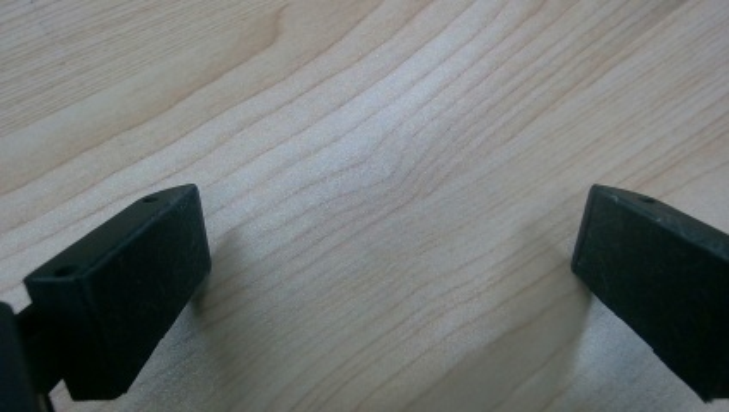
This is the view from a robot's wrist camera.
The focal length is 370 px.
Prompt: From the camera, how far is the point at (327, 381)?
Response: 8.4 centimetres.

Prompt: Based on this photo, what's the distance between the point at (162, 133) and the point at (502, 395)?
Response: 11.2 centimetres.

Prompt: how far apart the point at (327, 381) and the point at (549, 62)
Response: 11.5 centimetres.

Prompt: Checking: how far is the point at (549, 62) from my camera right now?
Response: 11.9 centimetres.

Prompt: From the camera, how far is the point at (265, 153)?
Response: 10.5 centimetres.

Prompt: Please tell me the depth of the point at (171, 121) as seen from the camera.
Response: 10.8 centimetres.

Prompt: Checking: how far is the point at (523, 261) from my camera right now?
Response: 9.6 centimetres.

